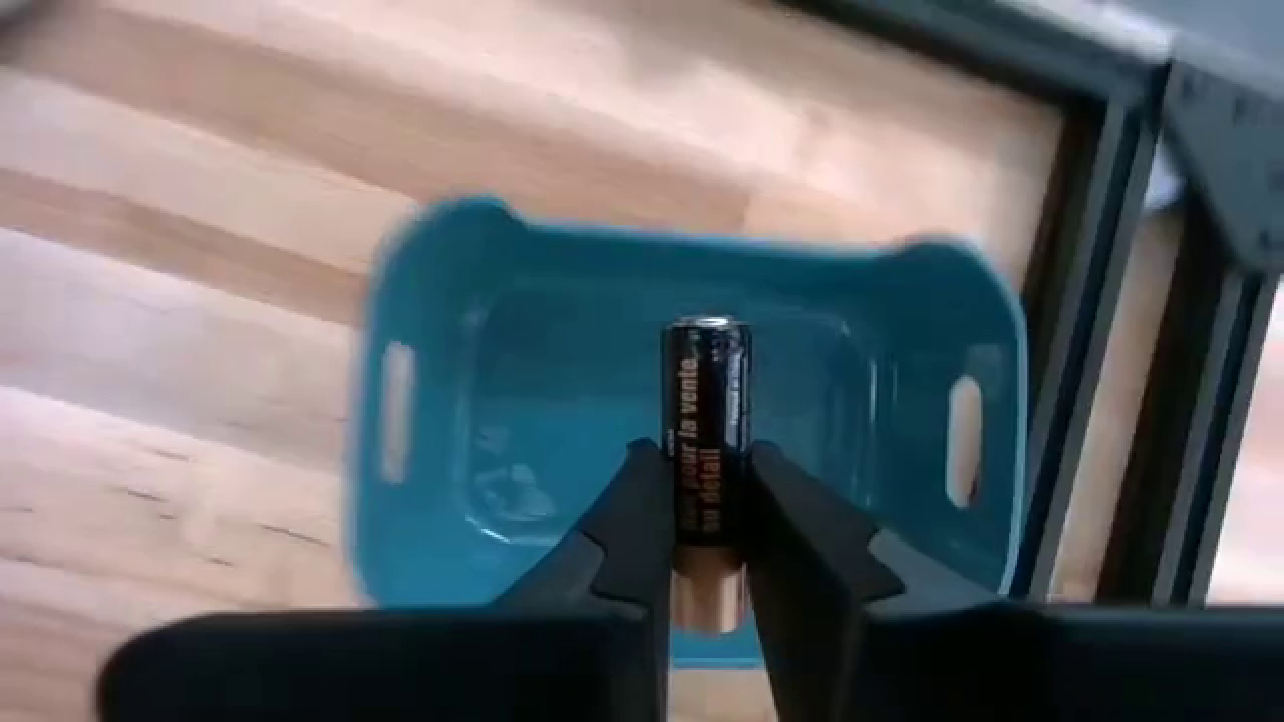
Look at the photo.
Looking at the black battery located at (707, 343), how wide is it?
1.2 centimeters
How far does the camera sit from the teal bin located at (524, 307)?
19.5 centimeters
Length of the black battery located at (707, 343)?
3.2 centimeters
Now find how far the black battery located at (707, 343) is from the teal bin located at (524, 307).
11.4 centimeters
